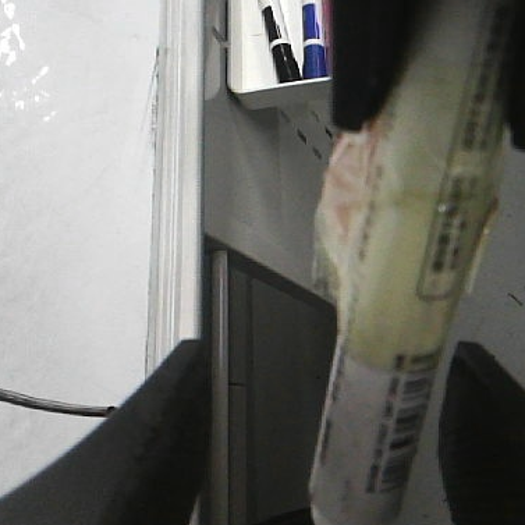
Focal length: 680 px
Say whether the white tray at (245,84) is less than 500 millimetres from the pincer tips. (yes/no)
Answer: Yes.
